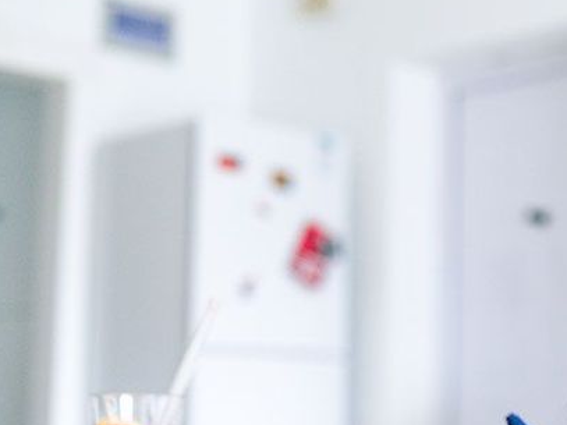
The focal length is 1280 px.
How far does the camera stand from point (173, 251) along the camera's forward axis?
4220 mm

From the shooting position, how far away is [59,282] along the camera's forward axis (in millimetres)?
4517

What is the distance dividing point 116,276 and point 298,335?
0.69 meters

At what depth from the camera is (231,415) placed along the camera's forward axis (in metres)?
4.13

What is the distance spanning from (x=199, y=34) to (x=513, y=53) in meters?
1.35

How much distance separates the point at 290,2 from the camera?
4900mm

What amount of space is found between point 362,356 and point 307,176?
651 mm

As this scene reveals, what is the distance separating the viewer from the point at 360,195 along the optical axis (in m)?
4.53

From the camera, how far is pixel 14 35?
4.46 m

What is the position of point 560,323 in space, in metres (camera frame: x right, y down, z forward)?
(0.87, 0.35, 3.95)

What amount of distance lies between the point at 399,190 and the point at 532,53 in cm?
65

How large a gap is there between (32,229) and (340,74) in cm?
134

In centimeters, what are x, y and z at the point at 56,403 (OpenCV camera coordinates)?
(-77, 65, 445)

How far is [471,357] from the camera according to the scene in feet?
14.1

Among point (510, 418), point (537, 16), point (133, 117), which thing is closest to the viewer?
point (510, 418)

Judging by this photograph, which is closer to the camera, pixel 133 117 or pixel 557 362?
pixel 557 362

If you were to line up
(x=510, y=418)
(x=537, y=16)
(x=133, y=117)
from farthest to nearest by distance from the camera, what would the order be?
(x=133, y=117) > (x=537, y=16) > (x=510, y=418)

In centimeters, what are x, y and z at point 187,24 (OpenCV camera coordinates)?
(-36, -72, 493)

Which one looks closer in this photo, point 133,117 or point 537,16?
point 537,16

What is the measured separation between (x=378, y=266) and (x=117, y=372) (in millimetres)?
957

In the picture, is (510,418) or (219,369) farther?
(219,369)

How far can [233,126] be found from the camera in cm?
423

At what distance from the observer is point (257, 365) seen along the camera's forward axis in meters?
4.21
